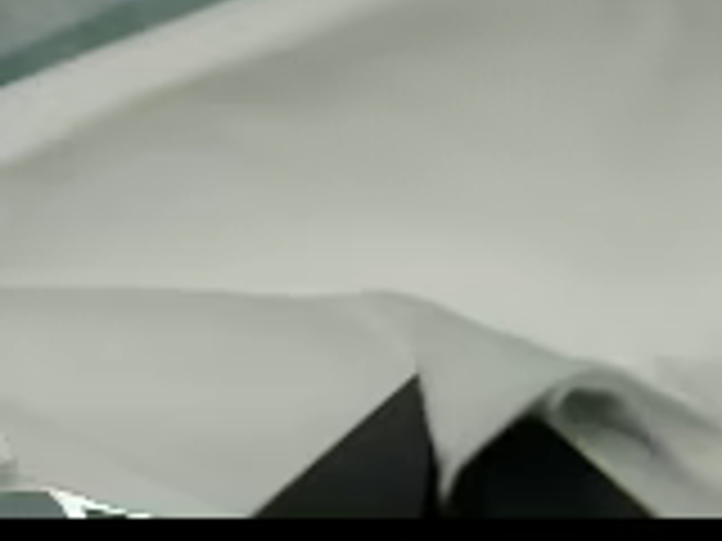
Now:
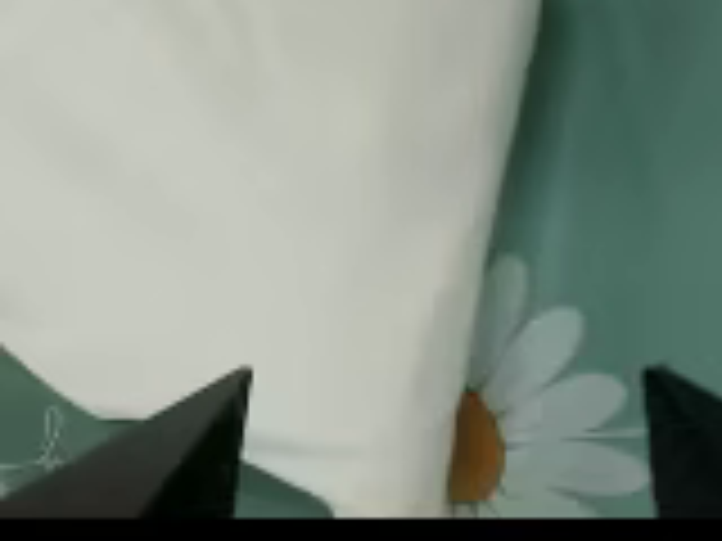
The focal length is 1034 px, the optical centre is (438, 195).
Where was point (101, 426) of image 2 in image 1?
out of view
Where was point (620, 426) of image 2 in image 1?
out of view
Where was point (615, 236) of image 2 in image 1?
out of view
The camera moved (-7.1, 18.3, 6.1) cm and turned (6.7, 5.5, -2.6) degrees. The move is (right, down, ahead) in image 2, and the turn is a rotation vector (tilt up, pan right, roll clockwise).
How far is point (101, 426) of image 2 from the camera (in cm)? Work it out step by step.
Match in image 1: out of view, so can't triangulate
Depth ≈ 40.8 cm
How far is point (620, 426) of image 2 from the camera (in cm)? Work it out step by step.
Match in image 1: out of view, so can't triangulate
Depth ≈ 26.8 cm
